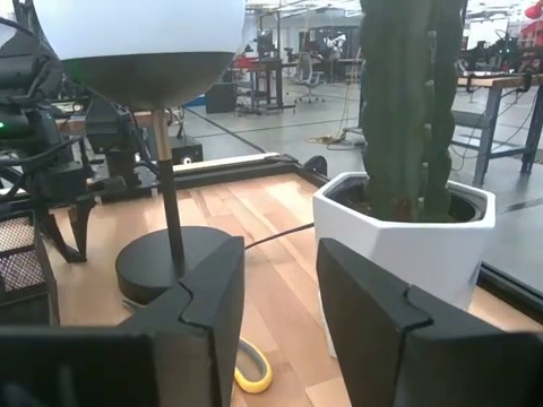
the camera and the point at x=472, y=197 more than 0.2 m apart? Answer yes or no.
Yes
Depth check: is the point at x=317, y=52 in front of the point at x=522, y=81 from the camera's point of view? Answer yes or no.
No
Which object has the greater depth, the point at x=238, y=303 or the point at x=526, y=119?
The point at x=526, y=119
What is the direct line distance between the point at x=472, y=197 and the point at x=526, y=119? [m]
About 4.34 m
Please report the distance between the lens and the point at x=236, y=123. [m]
About 4.84 m
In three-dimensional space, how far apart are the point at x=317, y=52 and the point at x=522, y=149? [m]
About 2.80 m
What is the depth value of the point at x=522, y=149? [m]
About 3.48 m
